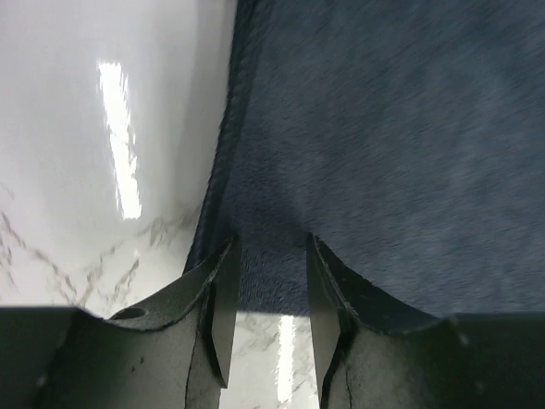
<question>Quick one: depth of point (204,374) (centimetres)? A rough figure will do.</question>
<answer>Maybe 8 cm.</answer>
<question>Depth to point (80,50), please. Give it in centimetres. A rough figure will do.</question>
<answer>Roughly 12 cm.</answer>
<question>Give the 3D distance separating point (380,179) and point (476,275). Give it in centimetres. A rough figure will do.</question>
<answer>Around 8 cm, point to point.</answer>
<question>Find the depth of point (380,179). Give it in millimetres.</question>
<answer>Roughly 163 mm.</answer>
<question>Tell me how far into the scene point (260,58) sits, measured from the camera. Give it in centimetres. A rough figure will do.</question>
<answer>That's 14 cm.</answer>
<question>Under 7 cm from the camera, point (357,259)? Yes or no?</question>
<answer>no</answer>
